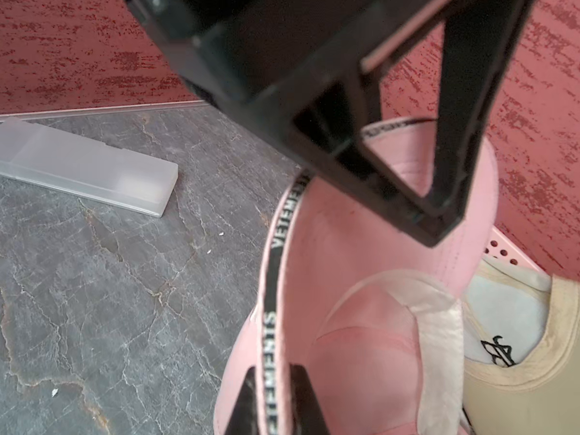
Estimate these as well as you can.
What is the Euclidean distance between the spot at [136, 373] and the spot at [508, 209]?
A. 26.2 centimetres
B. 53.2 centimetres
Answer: B
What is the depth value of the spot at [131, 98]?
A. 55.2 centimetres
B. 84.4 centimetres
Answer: A
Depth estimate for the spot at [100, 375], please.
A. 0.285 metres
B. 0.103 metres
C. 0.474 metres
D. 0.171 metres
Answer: A
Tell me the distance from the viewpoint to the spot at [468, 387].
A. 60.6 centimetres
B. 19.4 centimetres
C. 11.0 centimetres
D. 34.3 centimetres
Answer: D
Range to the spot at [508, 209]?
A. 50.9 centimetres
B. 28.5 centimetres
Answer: A
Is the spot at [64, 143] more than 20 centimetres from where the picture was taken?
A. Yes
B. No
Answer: A
